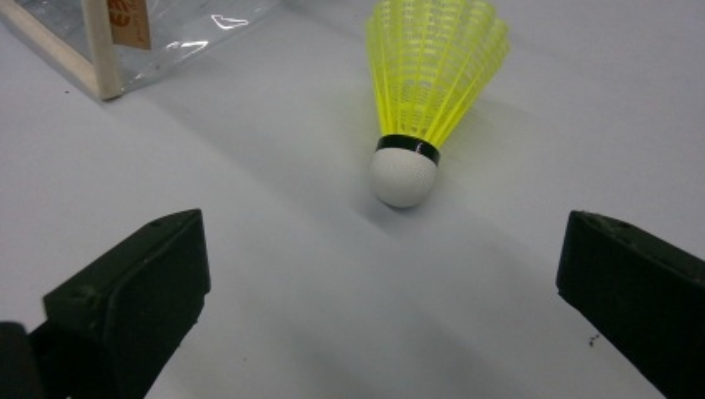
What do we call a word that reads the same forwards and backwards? A word that reads the same in both directions is called a palindrome.
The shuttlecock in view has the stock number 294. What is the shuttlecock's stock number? The shuttlecock's stock number is 294.
Compare the depth of the spot at pixel (x=37, y=78) and the shuttlecock near (x=424, y=92). Which is farther? Answer in JSON. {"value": "spot at pixel (x=37, y=78)"}
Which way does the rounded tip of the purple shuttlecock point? The shuttlecock is actually bright yellow with a white tip, and the tip points toward the bottom of the photo.
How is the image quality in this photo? Slightly soft and grainy
Does the camera see the spot at pixel (x=361, y=137) at a greater distance than the spot at pixel (x=459, y=54)? Answer in JSON. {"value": true}
Which sits closer to the camera, the spot at pixel (x=24, y=50) or the spot at pixel (x=428, y=255), in this frame? Answer in JSON. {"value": "spot at pixel (x=428, y=255)"}
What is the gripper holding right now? Nothing, the jaws are empty
between the spot at pixel (x=493, y=27) and the spot at pixel (x=280, y=117) which is further from camera
Answer in JSON. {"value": "spot at pixel (x=280, y=117)"}
